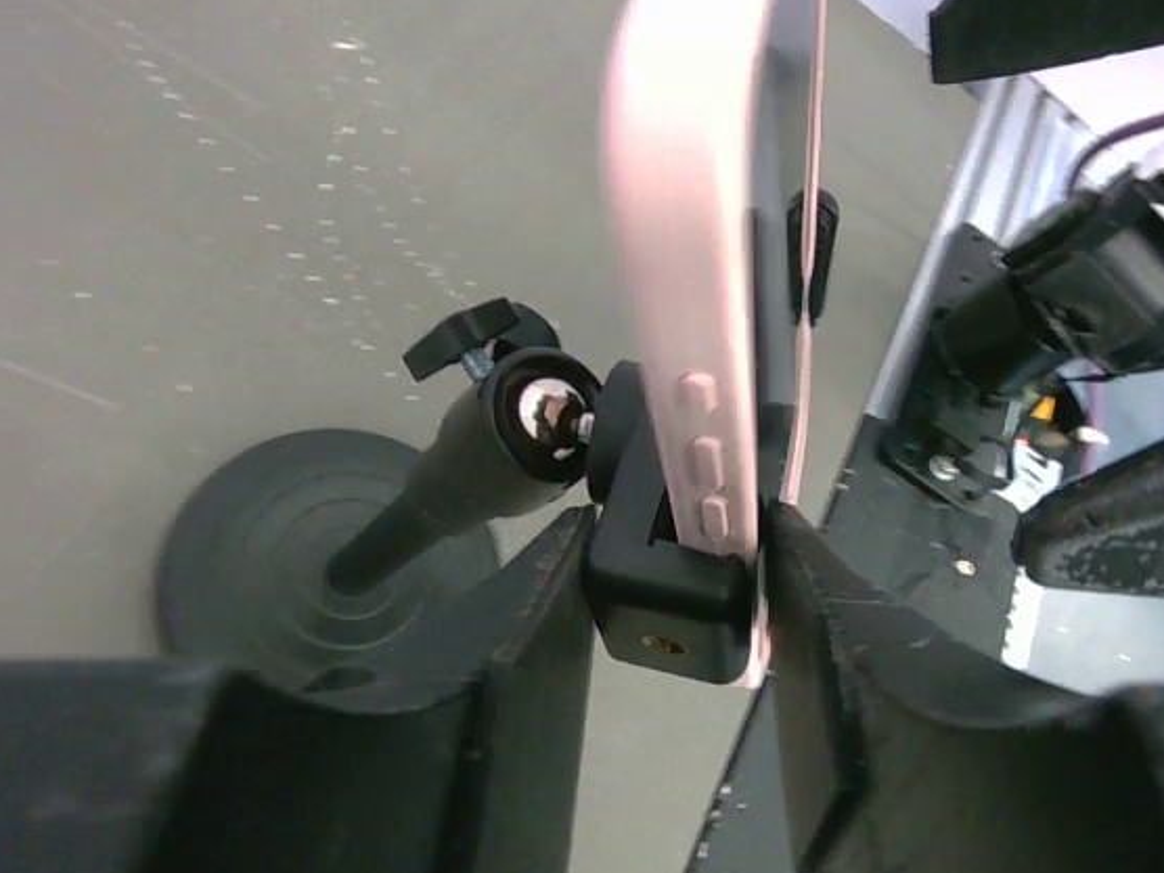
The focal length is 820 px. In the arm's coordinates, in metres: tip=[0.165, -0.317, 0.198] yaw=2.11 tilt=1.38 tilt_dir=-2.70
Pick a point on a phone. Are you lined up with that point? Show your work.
Phone: pixel (704, 191)
Going straight down, the gripper lands at: (472, 684)
Error right in the image: about -0.034 m, after correcting for the viewing angle (in raw pixels, the point is right of the landing spot)
Error up in the image: about -0.001 m
Image right, in the arm's axes = (cos(yaw), sin(yaw)) = (cos(2.11), sin(2.11)) = (-0.513, 0.858)
Image up, in the arm's axes = (-sin(yaw), cos(yaw)) = (-0.858, -0.513)
Move = error right * image right + error up * image up = -0.034 * (-0.513, 0.858) + (-0.001) * (-0.858, -0.513) = (0.018, -0.029) m
New position = tip + move = (0.165, -0.317) + (0.018, -0.029) = (0.183, -0.346) m
Distance to move = sqrt(0.018^2 + (-0.029)^2) = 0.034 m
Lined up (within 0.02 m)? 0.034 >= 0.02, so no
